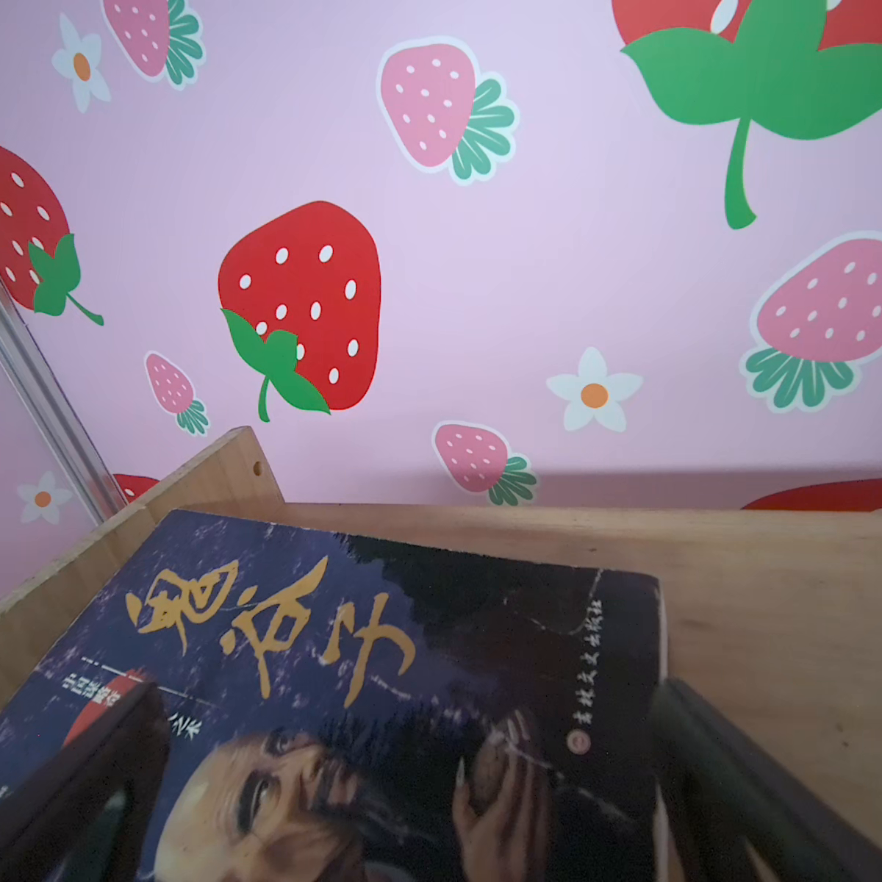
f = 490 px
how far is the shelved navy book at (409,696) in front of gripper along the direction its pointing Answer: 3.1 cm
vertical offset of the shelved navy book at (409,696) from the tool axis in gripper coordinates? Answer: 3.6 cm down
